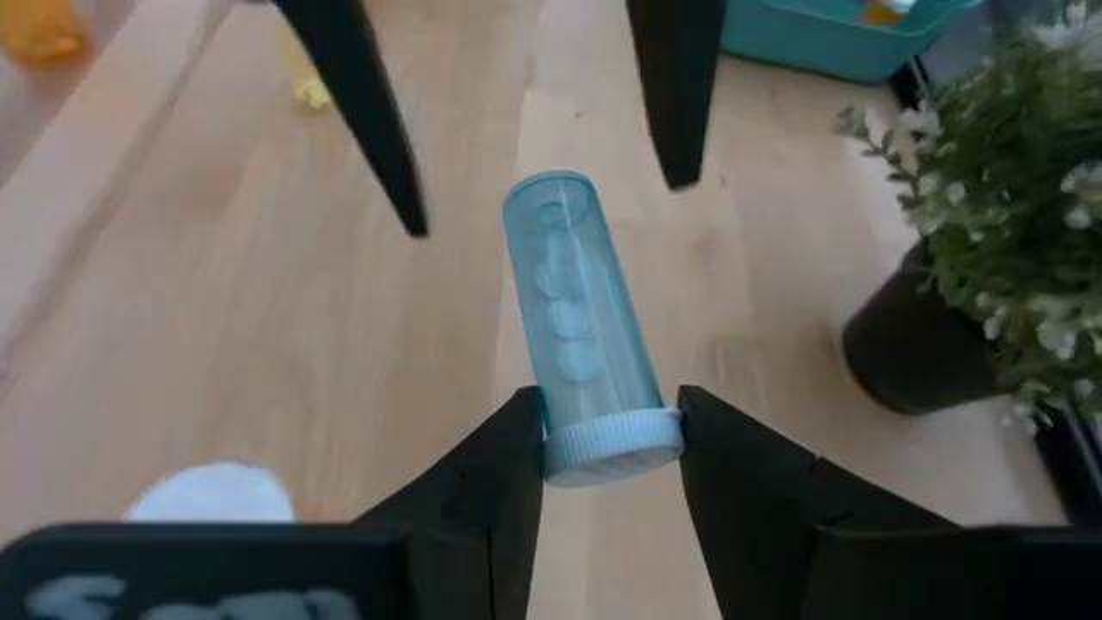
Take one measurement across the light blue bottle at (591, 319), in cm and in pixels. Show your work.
Physical span ≈ 6.5 cm
Opposite edges: (567, 172), (618, 478)
Span in pixels = √((618 − 567)² + (478 − 172)²) = 310 px
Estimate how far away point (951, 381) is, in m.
0.25
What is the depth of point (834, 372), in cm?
30.0
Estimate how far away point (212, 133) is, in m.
0.29
